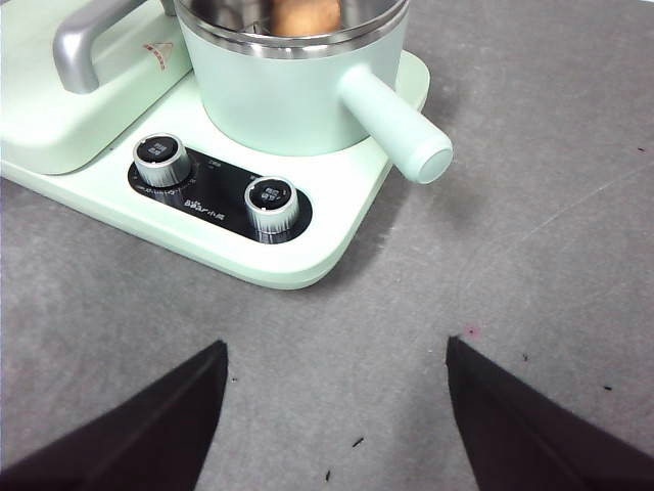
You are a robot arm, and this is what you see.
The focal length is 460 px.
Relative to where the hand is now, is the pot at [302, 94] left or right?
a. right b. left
b. left
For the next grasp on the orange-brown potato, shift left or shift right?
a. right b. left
b. left
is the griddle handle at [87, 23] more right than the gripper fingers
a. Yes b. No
b. No
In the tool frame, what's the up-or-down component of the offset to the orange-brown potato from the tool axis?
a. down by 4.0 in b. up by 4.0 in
b. up by 4.0 in
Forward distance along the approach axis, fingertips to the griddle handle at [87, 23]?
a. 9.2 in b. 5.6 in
a. 9.2 in
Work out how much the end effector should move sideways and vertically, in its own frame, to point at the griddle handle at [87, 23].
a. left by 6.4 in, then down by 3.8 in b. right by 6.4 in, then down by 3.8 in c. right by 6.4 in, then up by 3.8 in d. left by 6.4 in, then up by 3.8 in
d. left by 6.4 in, then up by 3.8 in
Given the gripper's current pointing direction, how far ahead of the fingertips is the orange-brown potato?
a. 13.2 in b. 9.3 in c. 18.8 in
b. 9.3 in
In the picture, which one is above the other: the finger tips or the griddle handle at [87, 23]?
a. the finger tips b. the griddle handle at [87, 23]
b. the griddle handle at [87, 23]
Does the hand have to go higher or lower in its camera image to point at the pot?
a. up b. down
a. up
